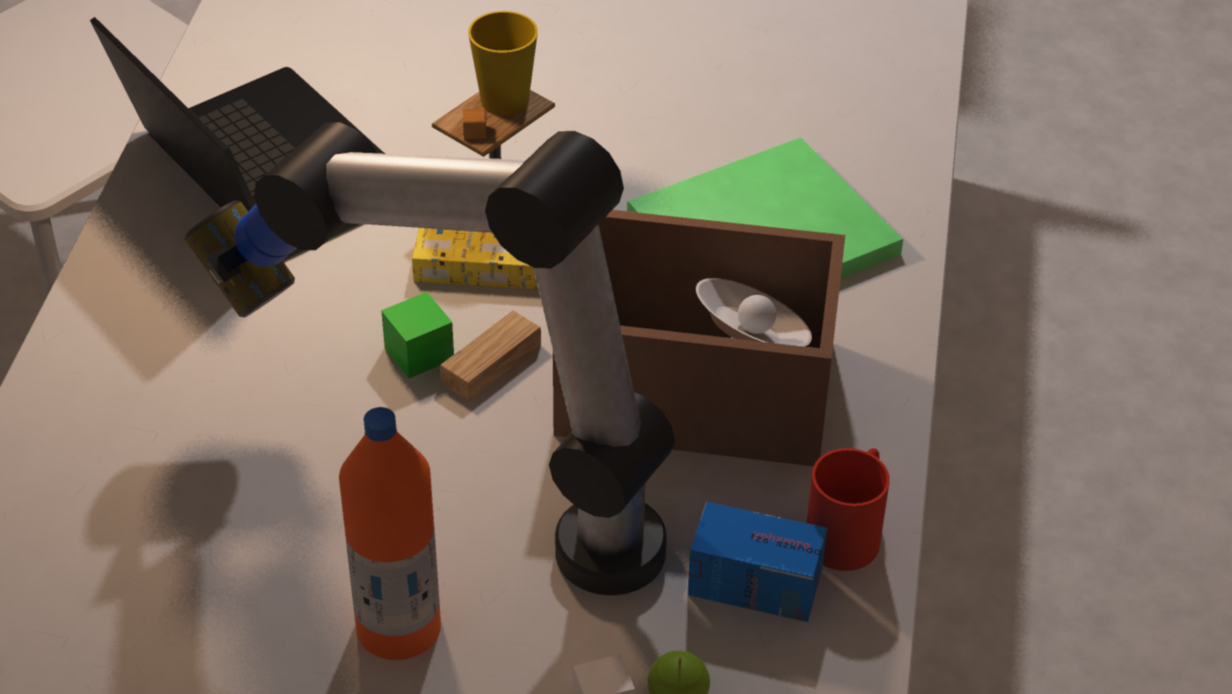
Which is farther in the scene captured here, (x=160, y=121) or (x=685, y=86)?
(x=685, y=86)

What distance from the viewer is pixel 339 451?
2.417m

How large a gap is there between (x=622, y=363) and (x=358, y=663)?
41.9 cm

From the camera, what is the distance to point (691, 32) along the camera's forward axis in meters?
2.987

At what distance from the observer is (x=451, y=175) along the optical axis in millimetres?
2038

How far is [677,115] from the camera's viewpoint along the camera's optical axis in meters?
2.854

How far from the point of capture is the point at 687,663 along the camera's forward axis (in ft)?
7.027

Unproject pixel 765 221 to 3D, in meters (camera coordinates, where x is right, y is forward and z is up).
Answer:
(0.184, 2.666, 0.154)

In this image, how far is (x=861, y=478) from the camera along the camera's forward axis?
2310mm

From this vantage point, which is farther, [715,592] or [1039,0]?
[1039,0]

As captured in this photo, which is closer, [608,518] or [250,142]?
[608,518]

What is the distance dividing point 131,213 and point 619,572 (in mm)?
855

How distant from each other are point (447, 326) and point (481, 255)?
0.147 metres

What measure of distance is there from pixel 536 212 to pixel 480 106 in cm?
71.6

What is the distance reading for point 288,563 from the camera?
2300 millimetres

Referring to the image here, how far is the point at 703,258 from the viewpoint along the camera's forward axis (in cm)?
247.0

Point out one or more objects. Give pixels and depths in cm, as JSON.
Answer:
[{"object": "cube", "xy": [474, 123], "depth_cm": 258.6}, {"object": "plate", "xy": [728, 306], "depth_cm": 244.1}]

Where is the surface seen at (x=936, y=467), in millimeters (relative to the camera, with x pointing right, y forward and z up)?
(486, 3281, -182)
